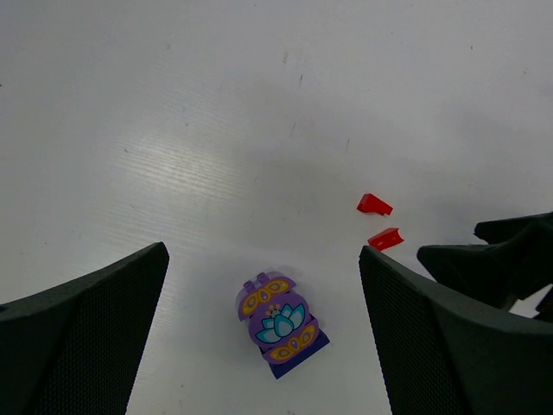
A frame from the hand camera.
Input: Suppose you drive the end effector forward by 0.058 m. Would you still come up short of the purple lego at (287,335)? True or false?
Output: False
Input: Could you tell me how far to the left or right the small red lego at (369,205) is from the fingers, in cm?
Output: 10.6 cm right
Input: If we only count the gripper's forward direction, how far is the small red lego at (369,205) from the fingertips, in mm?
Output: 156 mm
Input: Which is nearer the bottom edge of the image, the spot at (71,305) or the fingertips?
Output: The spot at (71,305)
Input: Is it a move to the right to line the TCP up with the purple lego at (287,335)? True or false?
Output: True
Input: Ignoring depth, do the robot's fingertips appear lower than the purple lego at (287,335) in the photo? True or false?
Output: False
